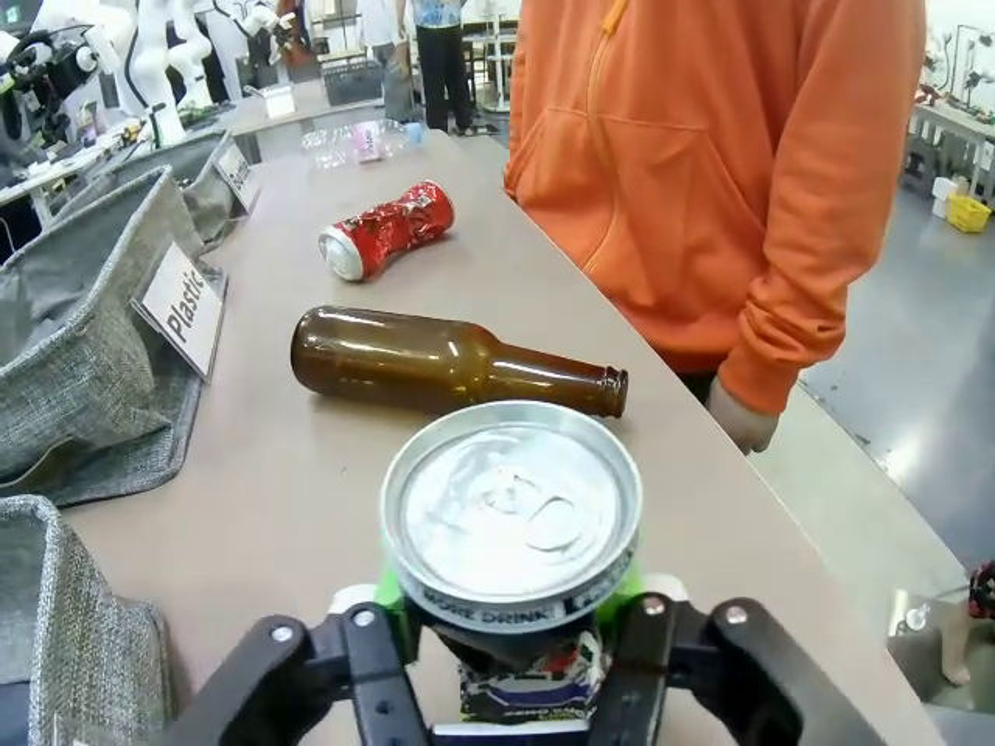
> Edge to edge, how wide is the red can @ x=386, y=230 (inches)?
Close to 1.9 in.
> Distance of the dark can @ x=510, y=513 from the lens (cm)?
10.4 cm or so.
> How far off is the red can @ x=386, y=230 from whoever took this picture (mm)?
462 mm.
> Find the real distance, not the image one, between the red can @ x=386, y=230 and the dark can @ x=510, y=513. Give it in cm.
Close to 40.4 cm.
